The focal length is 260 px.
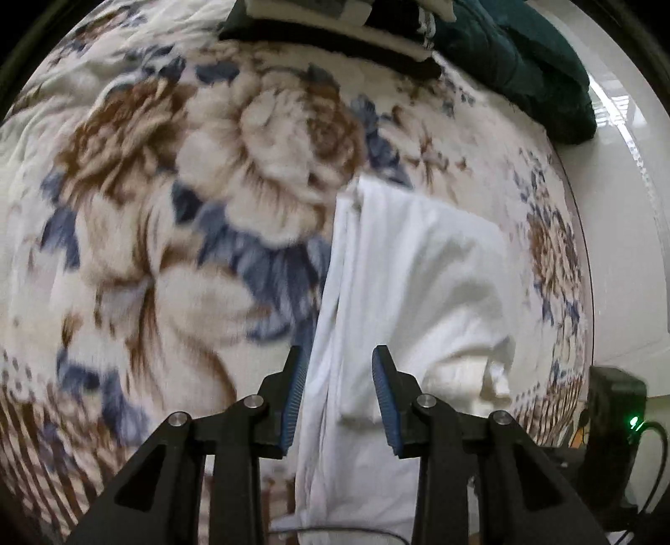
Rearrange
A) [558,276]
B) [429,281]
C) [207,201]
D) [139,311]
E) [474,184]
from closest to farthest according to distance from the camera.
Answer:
1. [139,311]
2. [207,201]
3. [429,281]
4. [474,184]
5. [558,276]

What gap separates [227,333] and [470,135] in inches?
14.79

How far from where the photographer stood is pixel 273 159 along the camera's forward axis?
0.166 meters

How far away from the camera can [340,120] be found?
7.94 inches

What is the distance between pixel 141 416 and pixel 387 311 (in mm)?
173

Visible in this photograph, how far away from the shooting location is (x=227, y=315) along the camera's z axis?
0.138 metres

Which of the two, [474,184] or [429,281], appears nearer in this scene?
[429,281]

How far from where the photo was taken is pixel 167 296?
12.4 centimetres

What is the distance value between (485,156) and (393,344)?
30.4 centimetres

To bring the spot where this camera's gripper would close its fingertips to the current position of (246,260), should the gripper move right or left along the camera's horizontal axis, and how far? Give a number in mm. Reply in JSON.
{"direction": "left", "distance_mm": 56}

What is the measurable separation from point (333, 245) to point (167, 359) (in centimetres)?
12.7

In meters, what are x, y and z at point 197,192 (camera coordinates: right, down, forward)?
(-0.092, -0.059, 0.140)

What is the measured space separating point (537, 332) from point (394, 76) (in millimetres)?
384

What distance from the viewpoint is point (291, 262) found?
0.158 m

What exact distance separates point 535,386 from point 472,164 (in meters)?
0.299

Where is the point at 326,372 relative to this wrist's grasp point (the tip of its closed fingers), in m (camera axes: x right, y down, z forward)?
(-0.007, 0.018, 0.018)

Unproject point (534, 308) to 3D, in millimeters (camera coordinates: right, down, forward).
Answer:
(255, 31, 262)

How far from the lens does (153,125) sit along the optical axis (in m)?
0.127

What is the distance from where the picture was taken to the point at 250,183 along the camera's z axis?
0.156 meters

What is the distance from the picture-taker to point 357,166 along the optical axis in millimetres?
197

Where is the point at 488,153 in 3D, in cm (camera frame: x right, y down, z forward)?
(21.9, -19.2, 29.3)

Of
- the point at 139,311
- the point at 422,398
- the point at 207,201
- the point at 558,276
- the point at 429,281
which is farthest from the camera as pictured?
the point at 558,276

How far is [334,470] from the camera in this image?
13.5cm

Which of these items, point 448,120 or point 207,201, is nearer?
point 207,201

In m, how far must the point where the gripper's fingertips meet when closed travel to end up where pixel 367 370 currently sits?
0.031

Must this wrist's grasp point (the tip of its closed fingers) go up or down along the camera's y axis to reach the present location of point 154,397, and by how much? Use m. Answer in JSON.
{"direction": "down", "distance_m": 0.033}

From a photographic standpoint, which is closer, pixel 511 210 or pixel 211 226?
pixel 211 226
